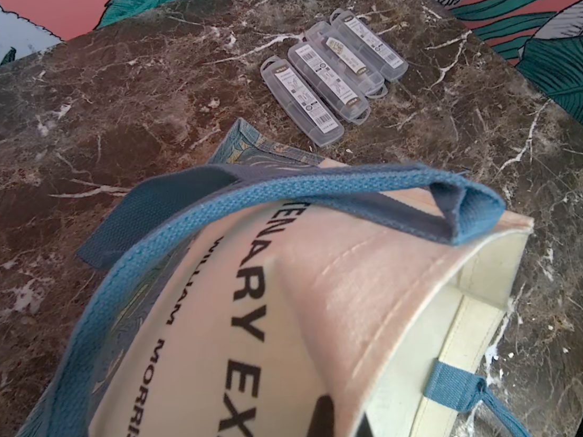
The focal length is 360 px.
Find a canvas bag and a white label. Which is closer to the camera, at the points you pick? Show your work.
Canvas bag: pixel (286, 297), depth: about 10.0 cm
White label: pixel (360, 29), depth: about 53.4 cm
Depths: 10.0 < 53.4
Answer: canvas bag
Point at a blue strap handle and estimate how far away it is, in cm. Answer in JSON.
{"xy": [345, 187], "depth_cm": 11.2}
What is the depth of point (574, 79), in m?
0.605
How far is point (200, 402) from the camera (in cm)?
9.8
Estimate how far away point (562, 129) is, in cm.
57.9
